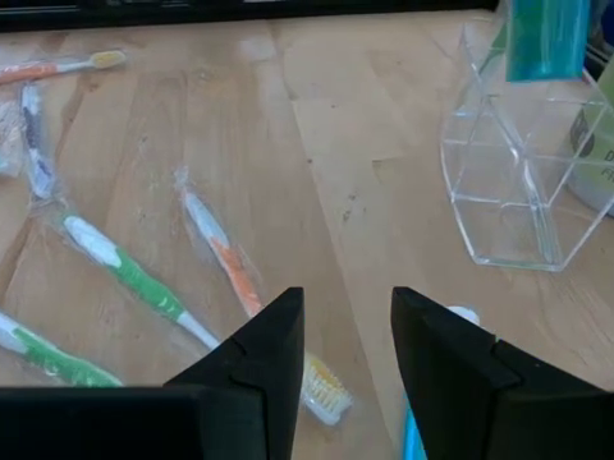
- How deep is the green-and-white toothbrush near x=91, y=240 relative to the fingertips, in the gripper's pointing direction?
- I'd say 129 millimeters.
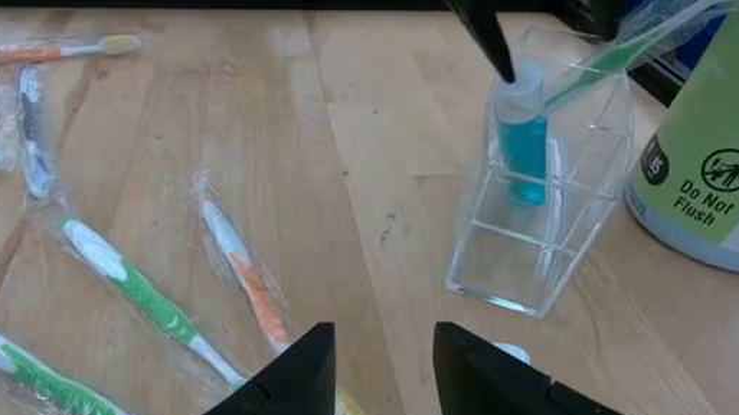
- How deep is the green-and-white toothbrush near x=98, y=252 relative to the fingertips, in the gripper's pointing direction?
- I'd say 128 millimeters.
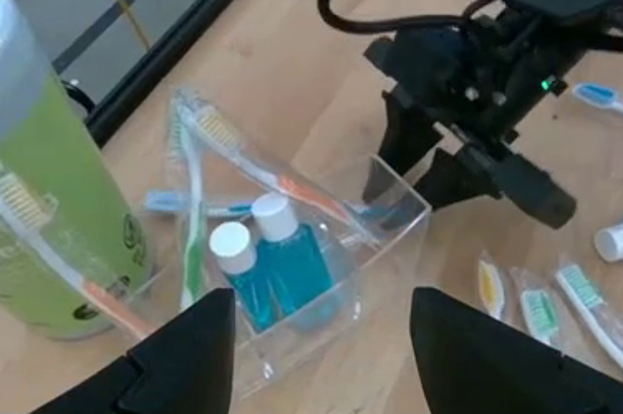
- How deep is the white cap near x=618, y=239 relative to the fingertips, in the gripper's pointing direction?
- I'd say 222 millimeters.
